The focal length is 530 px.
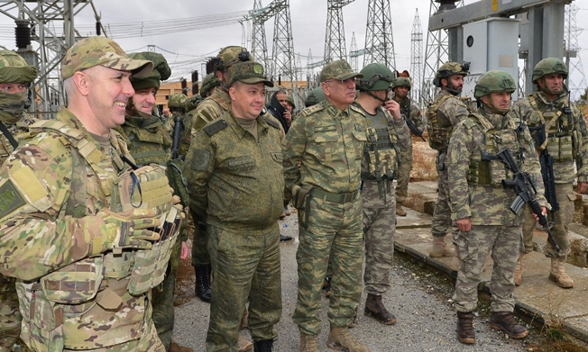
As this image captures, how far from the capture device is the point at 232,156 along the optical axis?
3.21 m

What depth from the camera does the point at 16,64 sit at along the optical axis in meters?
3.40

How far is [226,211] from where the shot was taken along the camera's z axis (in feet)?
10.6

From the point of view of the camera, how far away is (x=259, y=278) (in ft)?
11.3

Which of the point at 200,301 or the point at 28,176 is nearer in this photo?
the point at 28,176

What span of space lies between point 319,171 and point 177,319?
1941mm

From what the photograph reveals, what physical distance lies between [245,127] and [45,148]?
5.13 ft

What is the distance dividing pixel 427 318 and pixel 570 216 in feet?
5.68

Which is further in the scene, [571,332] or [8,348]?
[571,332]

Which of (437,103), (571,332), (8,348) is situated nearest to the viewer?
(8,348)

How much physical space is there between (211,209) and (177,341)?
1.45 m

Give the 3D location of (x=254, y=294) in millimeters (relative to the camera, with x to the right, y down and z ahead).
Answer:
(-259, 791, 3505)

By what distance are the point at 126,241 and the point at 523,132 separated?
3446 millimetres

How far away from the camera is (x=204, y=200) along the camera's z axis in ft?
11.3

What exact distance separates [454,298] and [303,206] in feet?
4.85

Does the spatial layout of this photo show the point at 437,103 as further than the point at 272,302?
Yes

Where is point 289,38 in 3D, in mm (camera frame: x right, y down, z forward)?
(-276, -9957, 38398)

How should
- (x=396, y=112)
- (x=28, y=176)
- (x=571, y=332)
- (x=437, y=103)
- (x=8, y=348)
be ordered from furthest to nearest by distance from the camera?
(x=437, y=103) → (x=396, y=112) → (x=571, y=332) → (x=8, y=348) → (x=28, y=176)

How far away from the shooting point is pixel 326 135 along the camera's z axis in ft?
12.7

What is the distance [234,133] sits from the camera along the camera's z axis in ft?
10.7

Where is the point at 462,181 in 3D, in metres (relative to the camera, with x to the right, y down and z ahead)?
(1.32, 0.04, 4.09)

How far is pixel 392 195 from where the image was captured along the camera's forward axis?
14.7ft

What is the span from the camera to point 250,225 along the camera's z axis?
3.27 meters
